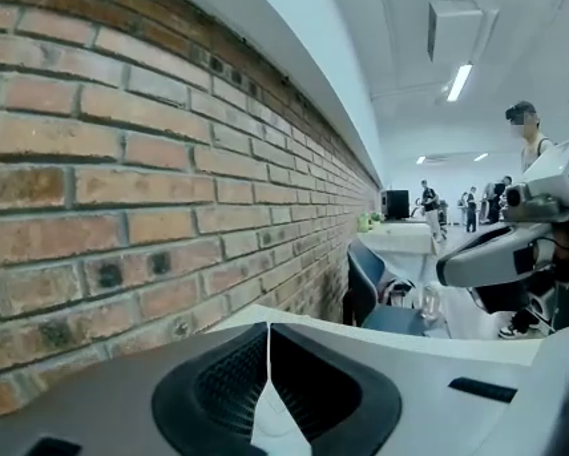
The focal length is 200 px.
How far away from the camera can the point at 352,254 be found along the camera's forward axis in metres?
0.859

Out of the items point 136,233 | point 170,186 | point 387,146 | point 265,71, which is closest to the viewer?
point 136,233

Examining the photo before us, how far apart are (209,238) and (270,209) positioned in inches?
8.93

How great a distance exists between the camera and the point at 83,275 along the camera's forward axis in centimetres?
17.7

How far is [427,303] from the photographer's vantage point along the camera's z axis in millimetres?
864

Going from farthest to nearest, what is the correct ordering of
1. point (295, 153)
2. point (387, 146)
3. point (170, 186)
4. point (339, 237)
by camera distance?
point (387, 146) > point (339, 237) > point (295, 153) > point (170, 186)

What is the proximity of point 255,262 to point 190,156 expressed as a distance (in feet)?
0.946

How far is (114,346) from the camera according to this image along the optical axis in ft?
0.654

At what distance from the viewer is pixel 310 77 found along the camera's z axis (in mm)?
608

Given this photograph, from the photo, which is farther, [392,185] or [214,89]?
[392,185]

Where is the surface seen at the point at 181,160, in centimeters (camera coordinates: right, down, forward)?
(-17.7, -11.9, 31.2)

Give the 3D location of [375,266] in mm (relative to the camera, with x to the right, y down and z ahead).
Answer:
(508, 213, 1070)

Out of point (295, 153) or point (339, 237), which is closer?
point (295, 153)

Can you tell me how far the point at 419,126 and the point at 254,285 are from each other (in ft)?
16.899

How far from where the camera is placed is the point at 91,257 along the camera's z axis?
187 millimetres

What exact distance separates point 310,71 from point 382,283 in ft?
5.081

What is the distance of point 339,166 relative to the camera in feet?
4.243

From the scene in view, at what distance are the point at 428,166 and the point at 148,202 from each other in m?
5.497

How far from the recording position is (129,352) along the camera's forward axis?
216mm

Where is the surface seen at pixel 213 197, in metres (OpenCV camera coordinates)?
(-0.139, -0.061, 0.375)

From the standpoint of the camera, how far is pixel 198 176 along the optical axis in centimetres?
34.5

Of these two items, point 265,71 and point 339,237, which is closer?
point 265,71

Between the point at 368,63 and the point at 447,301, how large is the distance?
3412mm
